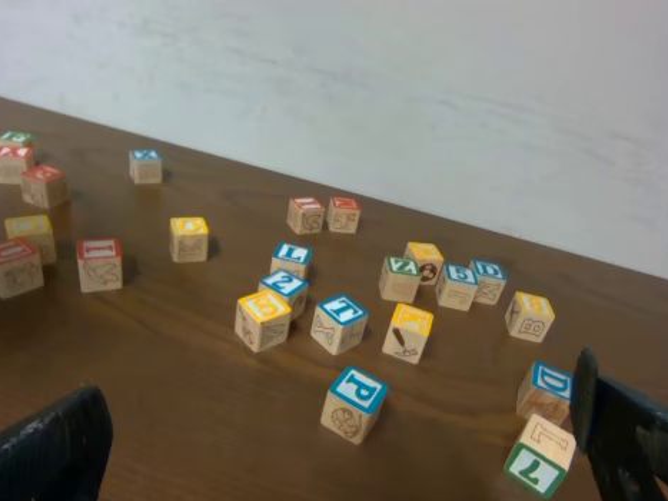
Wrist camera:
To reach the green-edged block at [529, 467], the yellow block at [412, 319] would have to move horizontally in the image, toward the right.
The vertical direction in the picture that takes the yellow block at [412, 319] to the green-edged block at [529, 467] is down.
